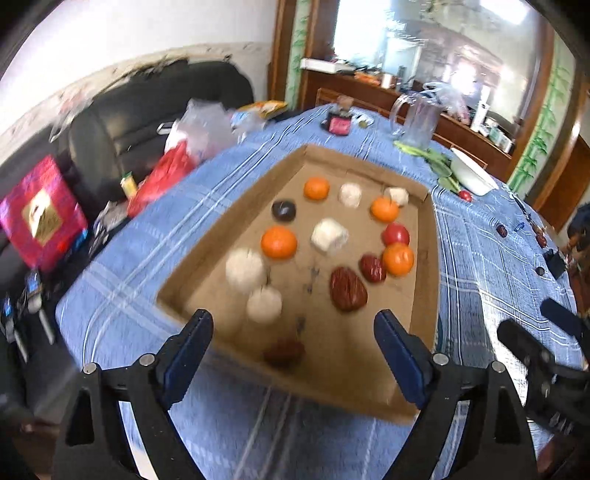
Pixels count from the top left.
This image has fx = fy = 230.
1. Right or left: which direction should I push the red tomato-like fruit at (396, 234) to widen its gap from the photo's centre line?
right
2. When resizing the outline of the cardboard tray at (343, 370) to match the wrinkled dark red date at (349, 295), would a scale factor above 1 be an error?
yes
3. Could a hand that only just wraps around the wrinkled dark red date manage to wrap around the cardboard tray at (343, 370)?
no
